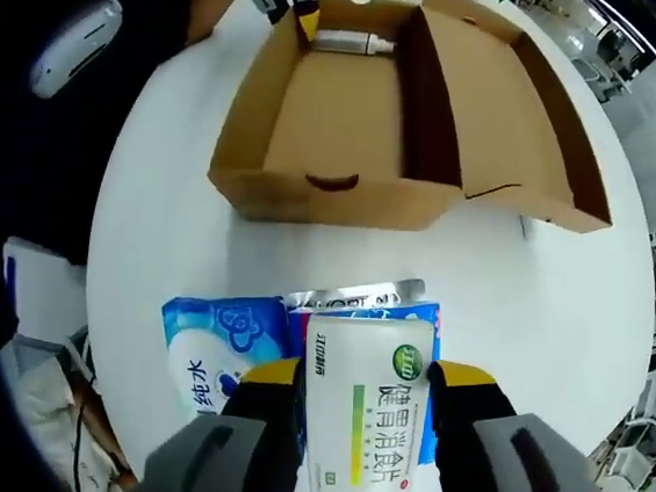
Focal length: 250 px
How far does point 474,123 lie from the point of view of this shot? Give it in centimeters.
Maybe 14.2cm.
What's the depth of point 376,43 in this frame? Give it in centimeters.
The camera is 24.5cm from point 376,43.
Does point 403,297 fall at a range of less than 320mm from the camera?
Yes.
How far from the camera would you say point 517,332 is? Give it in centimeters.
The depth is 19.2cm.
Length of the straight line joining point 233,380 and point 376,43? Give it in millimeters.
Roughly 403mm.
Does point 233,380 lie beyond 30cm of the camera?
No.
